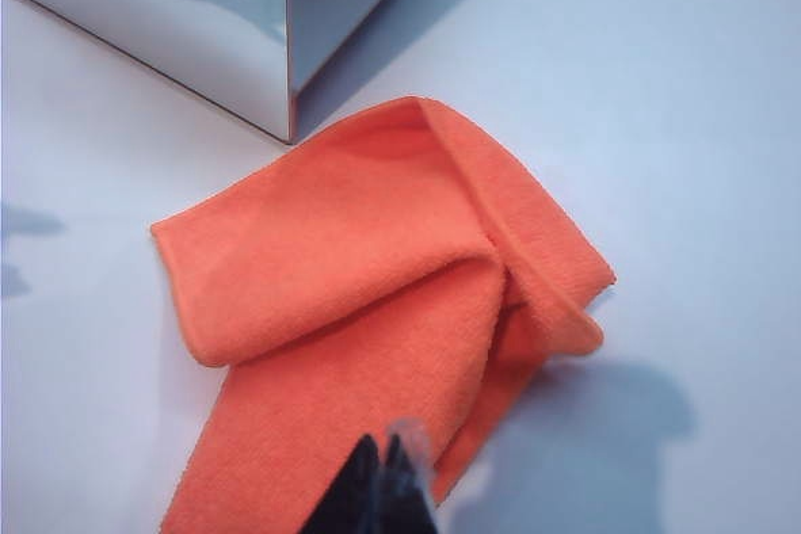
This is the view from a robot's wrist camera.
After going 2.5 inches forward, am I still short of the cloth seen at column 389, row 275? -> Yes.
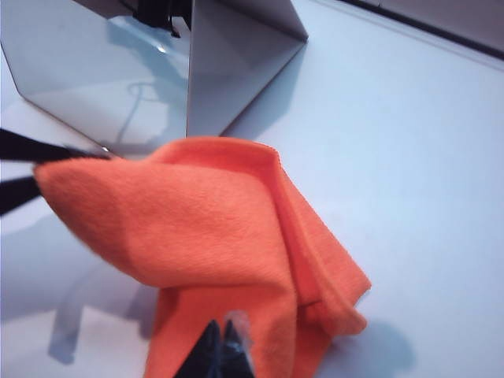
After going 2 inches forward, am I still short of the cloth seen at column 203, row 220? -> Yes.
